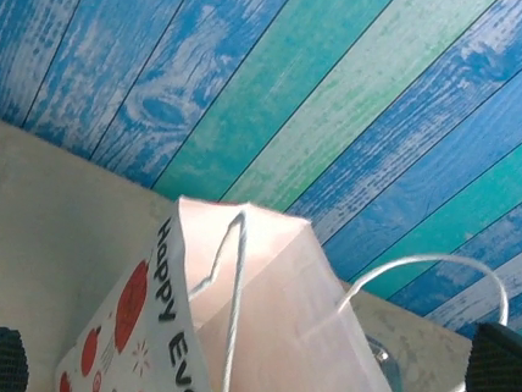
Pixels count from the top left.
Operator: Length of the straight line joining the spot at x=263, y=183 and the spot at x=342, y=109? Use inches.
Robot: Approx. 6.2 in.
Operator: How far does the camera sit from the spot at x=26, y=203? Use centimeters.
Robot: Approx. 53.0 cm.
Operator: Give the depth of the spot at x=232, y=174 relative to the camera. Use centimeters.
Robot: Approx. 68.0 cm.
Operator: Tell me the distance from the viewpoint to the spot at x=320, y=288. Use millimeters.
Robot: Approx. 339 mm.
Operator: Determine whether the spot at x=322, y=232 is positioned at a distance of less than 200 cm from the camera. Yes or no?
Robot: Yes.
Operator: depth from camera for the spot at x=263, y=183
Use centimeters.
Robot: Approx. 69.3 cm.
